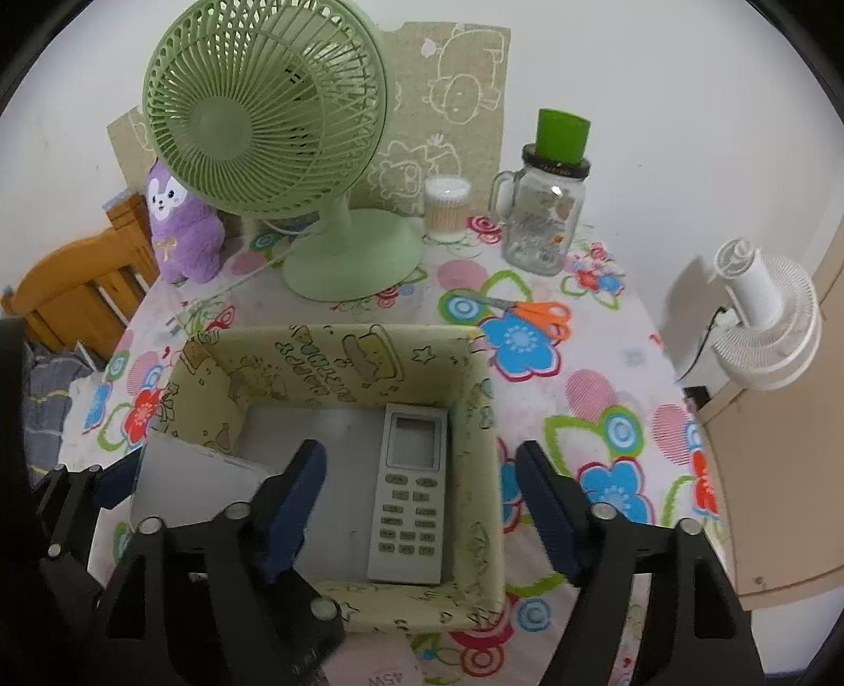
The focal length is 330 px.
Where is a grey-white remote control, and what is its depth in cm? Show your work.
Location: (411, 491)
Opposite edges: (375, 492), (446, 499)
Span in the image = √((446 - 375)² + (499 - 492)²) = 71 px
Real span ≈ 4.4 cm
Depth = focal length · real span / span in the image = 330 · 4.4 / 71 = 20.5 cm
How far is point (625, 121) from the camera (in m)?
0.289
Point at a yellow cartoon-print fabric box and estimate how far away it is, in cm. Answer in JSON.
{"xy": [337, 364], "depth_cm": 20.1}
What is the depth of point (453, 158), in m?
0.367
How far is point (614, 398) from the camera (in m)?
0.256
